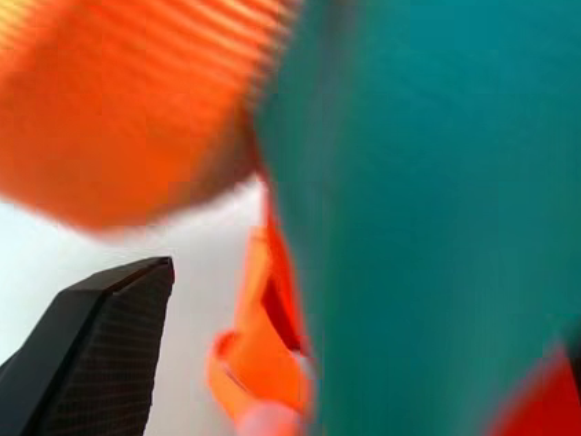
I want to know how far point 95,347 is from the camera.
About 6.9 cm from the camera.
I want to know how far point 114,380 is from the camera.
About 7.5 cm from the camera.
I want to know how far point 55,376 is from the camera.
About 6.3 cm from the camera.
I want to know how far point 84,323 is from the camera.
About 7.1 cm from the camera.
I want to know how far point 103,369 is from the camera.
About 7.1 cm from the camera.
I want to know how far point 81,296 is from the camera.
About 7.7 cm from the camera.
